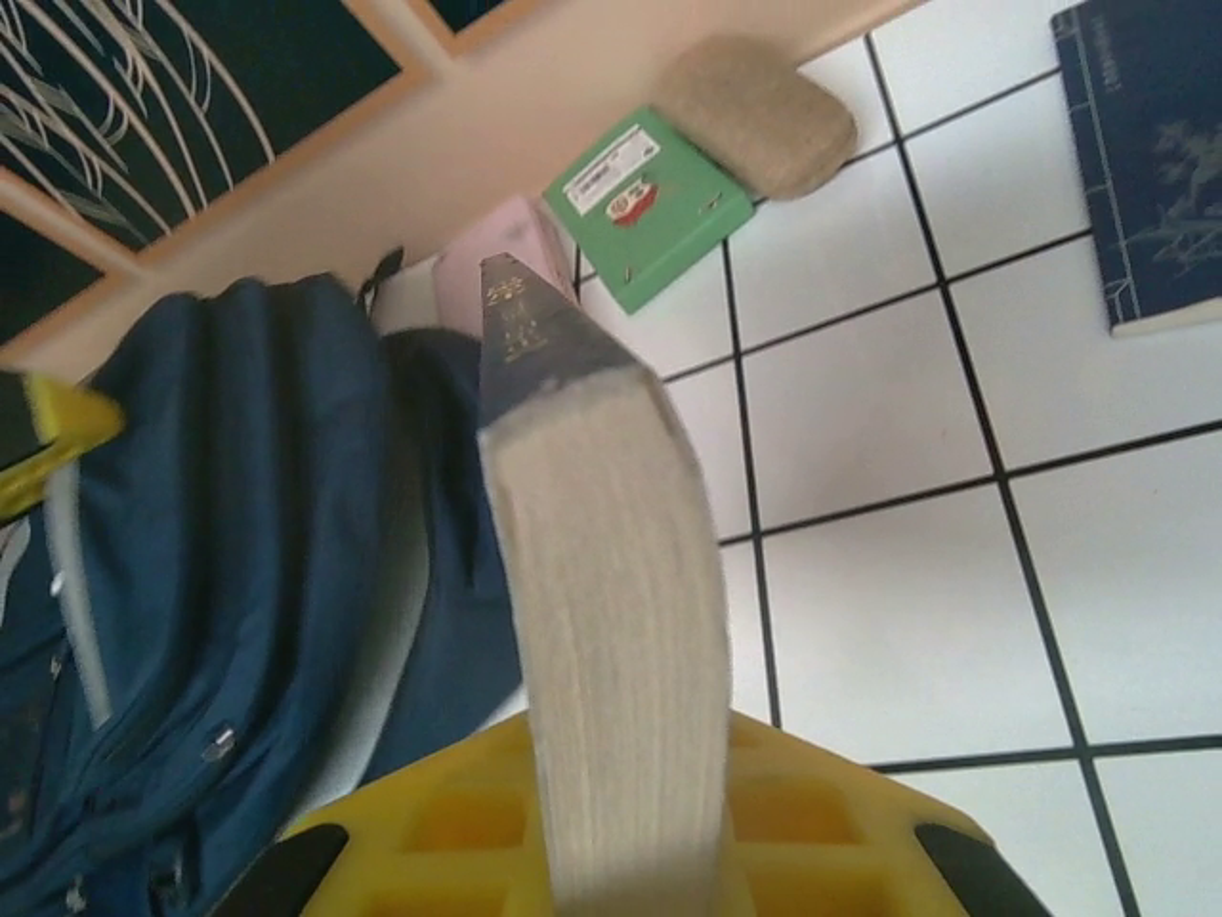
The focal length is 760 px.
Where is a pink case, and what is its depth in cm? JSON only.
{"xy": [516, 228], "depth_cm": 48.7}
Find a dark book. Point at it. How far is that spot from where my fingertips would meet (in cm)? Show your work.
Where the fingertips would meet: pixel (627, 745), depth ≈ 9.3 cm
Dark book: pixel (592, 472), depth ≈ 4.8 cm
Ahead = object depth − fingertip depth = 4.8 − 9.3 = -4.5 cm
Right of the fingertips ≈ -0.3 cm
Down from the fingertips ≈ -3.4 cm
Straight-line distance = √(ahead² + right² + down²) = √((-4.5)² + (-0.3)² + (-3.4)²) = 5.6 cm
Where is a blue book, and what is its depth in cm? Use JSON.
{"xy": [1138, 58], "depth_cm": 32.6}
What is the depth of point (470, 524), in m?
0.348
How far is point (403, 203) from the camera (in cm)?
57.7
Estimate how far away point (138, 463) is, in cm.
32.6
